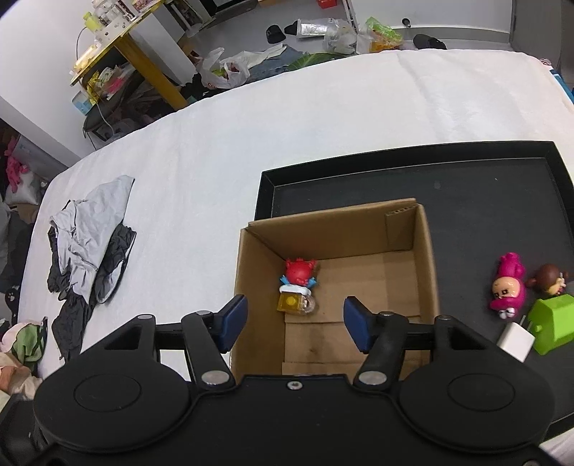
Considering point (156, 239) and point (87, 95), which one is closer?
point (156, 239)

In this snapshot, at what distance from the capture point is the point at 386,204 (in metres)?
0.195

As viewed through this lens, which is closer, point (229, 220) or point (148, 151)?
point (229, 220)

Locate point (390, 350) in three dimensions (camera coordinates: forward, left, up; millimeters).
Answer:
(68, -27, -33)

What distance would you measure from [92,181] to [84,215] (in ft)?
0.799

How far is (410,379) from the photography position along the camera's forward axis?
2.09 inches

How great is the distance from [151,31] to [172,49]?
0.220 metres

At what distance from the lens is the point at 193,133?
1.669 feet

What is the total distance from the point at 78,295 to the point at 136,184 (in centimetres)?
29.4

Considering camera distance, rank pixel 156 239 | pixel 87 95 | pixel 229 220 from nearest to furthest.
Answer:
1. pixel 229 220
2. pixel 156 239
3. pixel 87 95

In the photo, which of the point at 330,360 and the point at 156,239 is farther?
the point at 156,239

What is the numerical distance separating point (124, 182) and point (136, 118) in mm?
991

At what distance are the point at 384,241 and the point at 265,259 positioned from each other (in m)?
0.116

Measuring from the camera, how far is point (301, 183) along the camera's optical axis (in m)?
0.358

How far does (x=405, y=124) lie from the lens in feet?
1.110

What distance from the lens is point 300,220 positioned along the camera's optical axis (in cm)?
22.3

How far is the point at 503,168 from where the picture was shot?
26.0 cm

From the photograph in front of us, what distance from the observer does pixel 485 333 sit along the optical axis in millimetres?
211

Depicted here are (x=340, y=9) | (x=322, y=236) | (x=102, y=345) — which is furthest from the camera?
(x=340, y=9)

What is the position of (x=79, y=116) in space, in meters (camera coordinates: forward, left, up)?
(1.126, 1.337, 0.743)

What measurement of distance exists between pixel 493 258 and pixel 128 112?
163.1cm

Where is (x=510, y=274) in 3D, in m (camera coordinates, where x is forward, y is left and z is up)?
(0.199, -0.213, -0.038)

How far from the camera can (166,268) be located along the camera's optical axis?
15.54 inches
